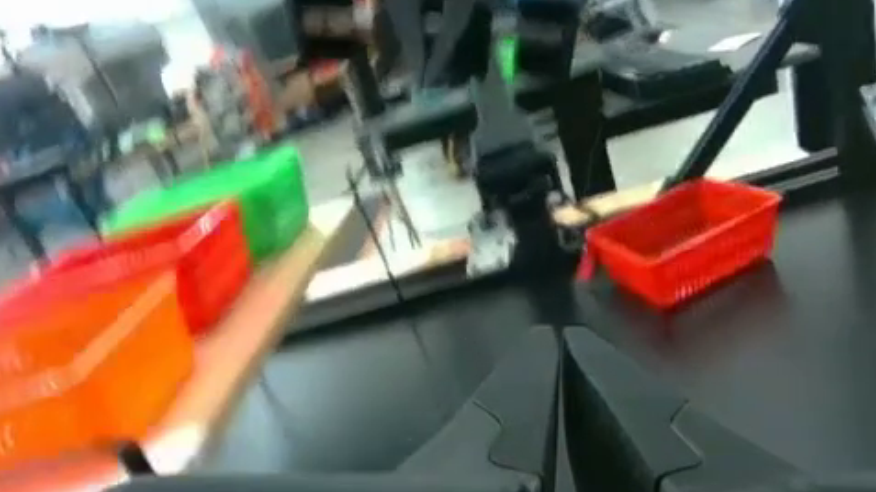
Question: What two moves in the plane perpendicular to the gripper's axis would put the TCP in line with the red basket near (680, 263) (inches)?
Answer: right 5.5 inches, down 5.2 inches

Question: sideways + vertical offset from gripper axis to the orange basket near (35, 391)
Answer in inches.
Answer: left 9.0 inches, down 4.0 inches

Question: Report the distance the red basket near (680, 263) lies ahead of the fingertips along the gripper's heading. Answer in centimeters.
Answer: ~38.2 centimeters

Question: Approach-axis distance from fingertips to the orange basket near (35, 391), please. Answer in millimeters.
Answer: ~137 millimeters

